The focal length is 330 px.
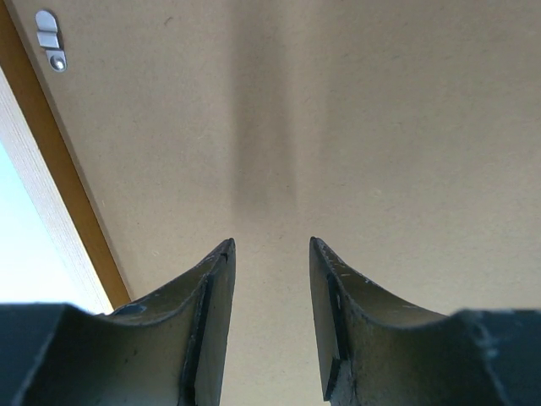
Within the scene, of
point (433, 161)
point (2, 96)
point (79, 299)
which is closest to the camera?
point (2, 96)

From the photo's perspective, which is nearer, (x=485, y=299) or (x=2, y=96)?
(x=2, y=96)

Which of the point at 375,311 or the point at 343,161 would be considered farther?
the point at 343,161

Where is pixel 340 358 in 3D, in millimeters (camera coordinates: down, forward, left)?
(36, 77, -15)

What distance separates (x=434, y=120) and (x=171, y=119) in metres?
0.13

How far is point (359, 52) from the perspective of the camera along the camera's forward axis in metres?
0.14

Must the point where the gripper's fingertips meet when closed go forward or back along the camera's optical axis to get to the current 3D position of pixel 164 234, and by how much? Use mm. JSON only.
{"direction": "forward", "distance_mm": 37}

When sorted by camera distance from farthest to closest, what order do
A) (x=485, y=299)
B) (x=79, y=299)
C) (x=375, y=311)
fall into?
(x=485, y=299), (x=79, y=299), (x=375, y=311)

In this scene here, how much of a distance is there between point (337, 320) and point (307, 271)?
0.12 meters

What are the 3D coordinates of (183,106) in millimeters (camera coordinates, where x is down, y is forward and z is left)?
(-45, 153, 43)

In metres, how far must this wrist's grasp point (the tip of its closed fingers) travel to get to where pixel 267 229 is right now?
0.04

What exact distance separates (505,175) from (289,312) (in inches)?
5.84

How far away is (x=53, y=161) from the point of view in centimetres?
15.1

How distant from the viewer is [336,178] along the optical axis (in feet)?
0.56

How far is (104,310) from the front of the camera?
0.19 meters

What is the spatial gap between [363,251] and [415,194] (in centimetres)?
4.4

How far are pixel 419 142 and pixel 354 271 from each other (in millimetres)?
91

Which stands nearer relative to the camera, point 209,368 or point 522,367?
point 522,367

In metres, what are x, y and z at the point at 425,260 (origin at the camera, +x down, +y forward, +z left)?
(0.034, 0.199, -0.091)

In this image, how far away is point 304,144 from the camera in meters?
0.16

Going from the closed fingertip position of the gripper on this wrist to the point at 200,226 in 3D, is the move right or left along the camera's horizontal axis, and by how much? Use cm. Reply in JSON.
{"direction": "left", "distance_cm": 4.0}

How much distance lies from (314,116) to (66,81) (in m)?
0.11

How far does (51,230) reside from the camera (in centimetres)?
16.5

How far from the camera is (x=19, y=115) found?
0.446ft

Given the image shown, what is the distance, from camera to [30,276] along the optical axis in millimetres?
199

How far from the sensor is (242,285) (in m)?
0.20

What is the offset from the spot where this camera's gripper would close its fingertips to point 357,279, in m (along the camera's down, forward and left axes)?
(0.002, -0.052, -0.026)
